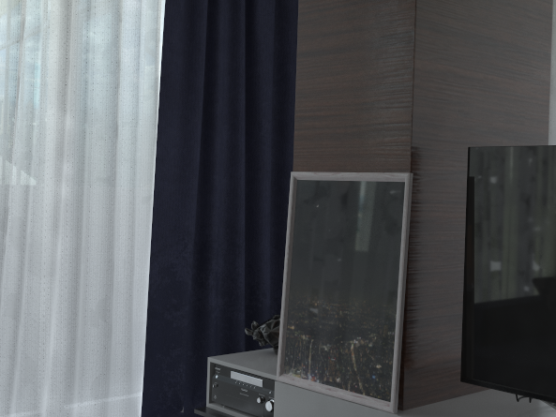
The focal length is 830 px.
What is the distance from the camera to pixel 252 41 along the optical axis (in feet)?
13.8

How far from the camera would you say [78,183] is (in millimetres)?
3569

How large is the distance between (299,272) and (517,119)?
912 millimetres

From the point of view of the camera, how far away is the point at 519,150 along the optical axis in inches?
92.7

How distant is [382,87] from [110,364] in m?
1.91

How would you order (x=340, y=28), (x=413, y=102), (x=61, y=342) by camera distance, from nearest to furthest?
1. (x=413, y=102)
2. (x=340, y=28)
3. (x=61, y=342)

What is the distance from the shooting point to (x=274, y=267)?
4.43 meters

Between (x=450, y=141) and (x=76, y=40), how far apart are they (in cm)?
180

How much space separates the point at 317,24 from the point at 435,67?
45cm

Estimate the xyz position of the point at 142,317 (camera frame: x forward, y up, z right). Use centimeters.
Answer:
(387, -51, -63)

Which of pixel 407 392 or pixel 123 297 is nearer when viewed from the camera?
pixel 407 392

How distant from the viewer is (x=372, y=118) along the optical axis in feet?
8.38

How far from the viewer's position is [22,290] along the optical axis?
342cm

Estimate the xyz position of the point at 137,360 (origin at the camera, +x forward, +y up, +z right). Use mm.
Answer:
(3876, -708, -657)

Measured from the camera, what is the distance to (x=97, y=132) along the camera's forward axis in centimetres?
366

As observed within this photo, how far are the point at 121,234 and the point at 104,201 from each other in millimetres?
198

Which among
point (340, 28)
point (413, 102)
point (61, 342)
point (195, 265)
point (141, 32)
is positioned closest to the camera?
point (413, 102)

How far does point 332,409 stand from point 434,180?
0.78 m

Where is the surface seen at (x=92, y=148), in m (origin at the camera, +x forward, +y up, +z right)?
(3.66, 0.27, -0.82)

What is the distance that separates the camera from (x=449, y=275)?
2.60 meters

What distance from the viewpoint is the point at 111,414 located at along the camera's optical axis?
3770 mm

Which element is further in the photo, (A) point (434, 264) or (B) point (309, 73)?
(B) point (309, 73)

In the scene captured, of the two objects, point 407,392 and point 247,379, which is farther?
point 247,379
